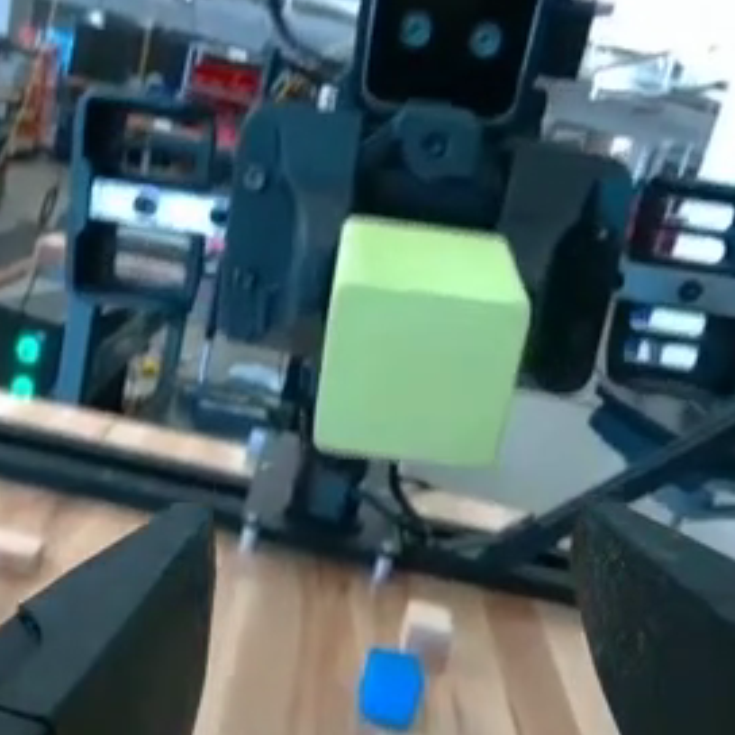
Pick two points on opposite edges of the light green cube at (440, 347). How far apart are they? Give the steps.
True size ≈ 3.0 cm
Endpoints: (325, 331), (520, 359)
Apparent size = sqrt((520 - 325)^2 + (359 - 331)^2) = 197 px
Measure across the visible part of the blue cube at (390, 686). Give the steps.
True size ≈ 4.1 cm
Endpoints: (383, 724), (398, 653)
Apparent size = sqrt((398 - 383)^2 + (724 - 653)^2) = 73 px
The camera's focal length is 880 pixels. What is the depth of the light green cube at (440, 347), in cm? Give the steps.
Distance = focal length * true size / apparent size = 880 * 3.0 / 197 = 13.4 cm
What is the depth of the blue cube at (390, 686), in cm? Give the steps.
Distance = focal length * true size / apparent size = 880 * 4.1 / 73 = 49.4 cm
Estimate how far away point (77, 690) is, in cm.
6.2
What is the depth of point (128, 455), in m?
0.749
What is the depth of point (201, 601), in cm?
9.4
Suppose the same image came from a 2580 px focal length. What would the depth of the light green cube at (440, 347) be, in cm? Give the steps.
Distance = focal length * true size / apparent size = 2580 * 3.0 / 197 = 39.3 cm
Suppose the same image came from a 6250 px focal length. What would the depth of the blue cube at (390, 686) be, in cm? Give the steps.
Distance = focal length * true size / apparent size = 6250 * 4.1 / 73 = 351.0 cm
